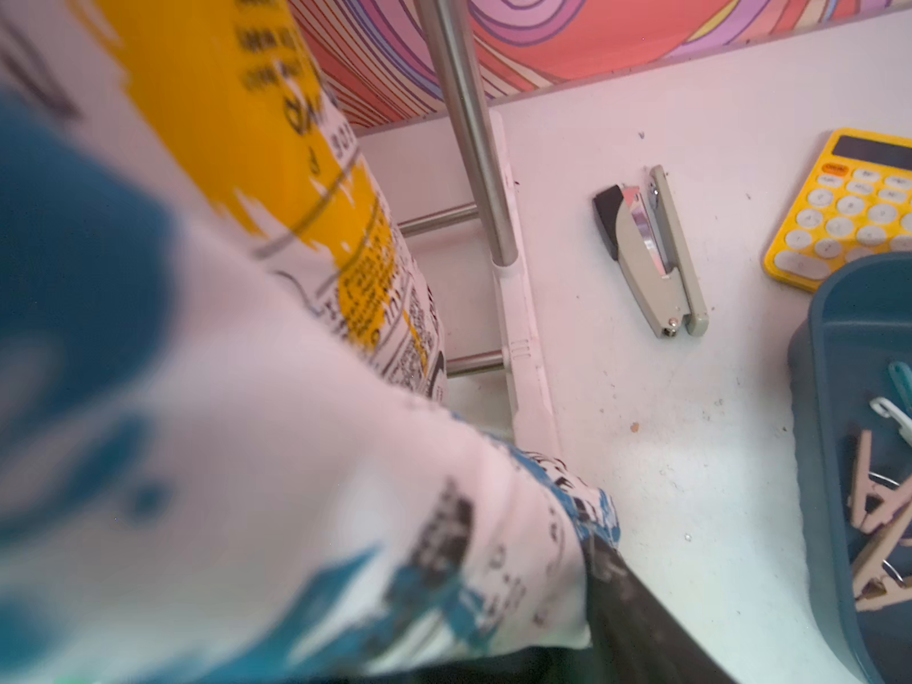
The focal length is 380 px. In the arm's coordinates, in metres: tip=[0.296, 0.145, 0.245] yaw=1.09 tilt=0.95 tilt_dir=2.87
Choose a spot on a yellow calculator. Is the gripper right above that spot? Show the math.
Yellow calculator: pixel (882, 188)
Spot straight below the gripper: (535, 548)
Error right in the image ≈ 0.293 m
Error up in the image ≈ 0.239 m
Image right, in the arm's axes = (cos(yaw), sin(yaw)) = (cos(1.09), sin(1.09)) = (0.462, 0.887)
Image up, in the arm's axes = (-sin(yaw), cos(yaw)) = (-0.887, 0.462)
Move = error right × image right + error up × image up = 0.293 × (0.462, 0.887) + 0.239 × (-0.887, 0.462) = (-0.077, 0.370) m
Target = tip + move = (0.296, 0.145) + (-0.077, 0.370) = (0.219, 0.515) m
Distance to move = √((-0.077)² + 0.370²) = 0.378 m
Lined up (within 0.02 m)? 0.378 ≥ 0.02, so no
